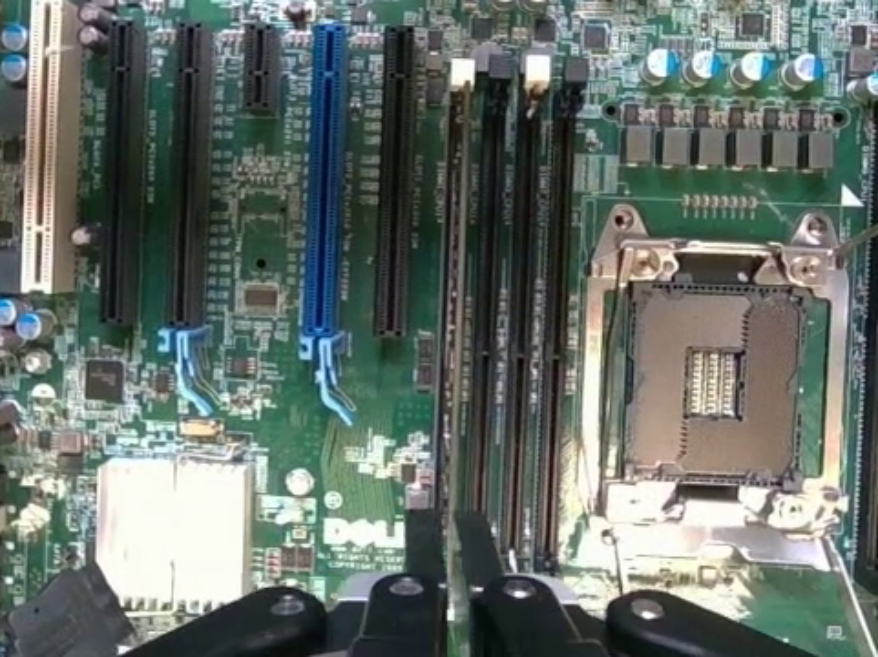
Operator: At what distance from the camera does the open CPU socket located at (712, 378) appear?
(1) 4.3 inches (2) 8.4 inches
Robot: 2
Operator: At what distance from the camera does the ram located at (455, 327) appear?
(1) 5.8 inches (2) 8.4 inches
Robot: 2
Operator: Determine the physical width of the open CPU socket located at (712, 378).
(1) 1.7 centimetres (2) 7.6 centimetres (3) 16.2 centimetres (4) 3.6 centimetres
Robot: 2
